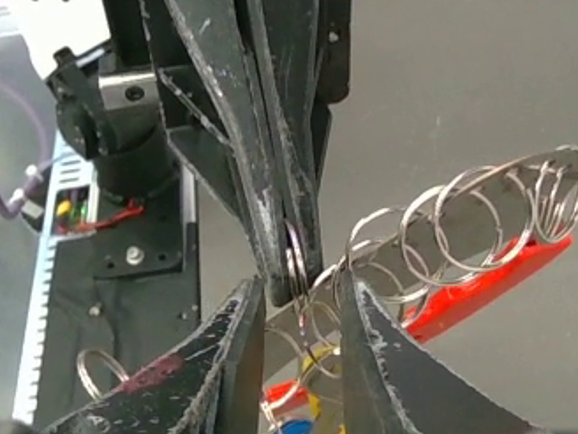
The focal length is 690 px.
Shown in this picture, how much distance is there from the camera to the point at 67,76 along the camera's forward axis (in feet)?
1.54

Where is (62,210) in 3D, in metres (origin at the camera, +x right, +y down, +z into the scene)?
(-0.191, -0.005, 0.594)

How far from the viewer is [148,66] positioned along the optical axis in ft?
0.71

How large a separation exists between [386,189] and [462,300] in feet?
1.24

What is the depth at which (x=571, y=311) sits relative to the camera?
1.581 feet

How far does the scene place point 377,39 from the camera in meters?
0.70

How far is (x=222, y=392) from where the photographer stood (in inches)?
3.57

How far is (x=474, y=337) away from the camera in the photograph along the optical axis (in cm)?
47.8

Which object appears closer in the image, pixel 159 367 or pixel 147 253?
pixel 159 367

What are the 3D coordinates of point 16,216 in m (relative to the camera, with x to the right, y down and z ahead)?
(-0.232, -0.001, 0.598)

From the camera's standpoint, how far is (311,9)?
0.544 ft

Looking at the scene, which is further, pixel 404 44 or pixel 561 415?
pixel 404 44

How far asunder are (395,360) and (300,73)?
8.7 cm

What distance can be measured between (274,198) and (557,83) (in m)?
0.54

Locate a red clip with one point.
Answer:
[497, 288]

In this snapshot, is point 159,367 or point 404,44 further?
point 404,44

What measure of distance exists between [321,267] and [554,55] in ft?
1.88

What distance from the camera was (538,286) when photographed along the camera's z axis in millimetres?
497
